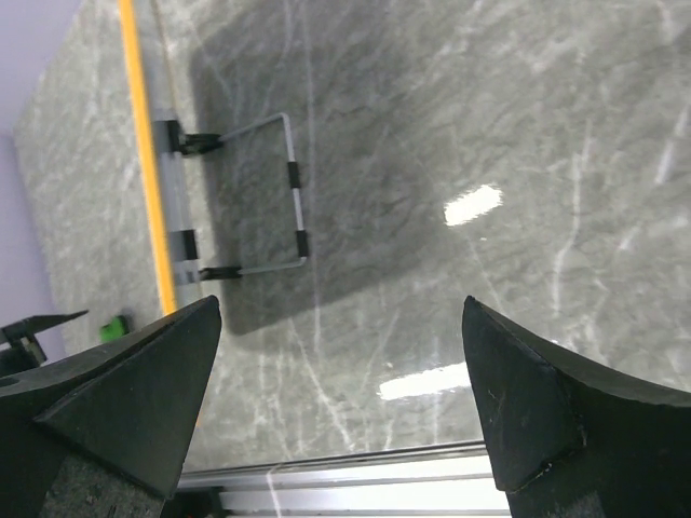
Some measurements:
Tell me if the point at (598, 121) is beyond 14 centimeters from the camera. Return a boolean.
True
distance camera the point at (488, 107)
30.8 centimeters.
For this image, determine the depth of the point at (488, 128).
30.9 centimeters.
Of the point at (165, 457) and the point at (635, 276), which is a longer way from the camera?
The point at (635, 276).
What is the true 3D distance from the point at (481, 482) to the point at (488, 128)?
27.3 centimeters.
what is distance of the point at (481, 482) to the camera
33.2 centimeters.
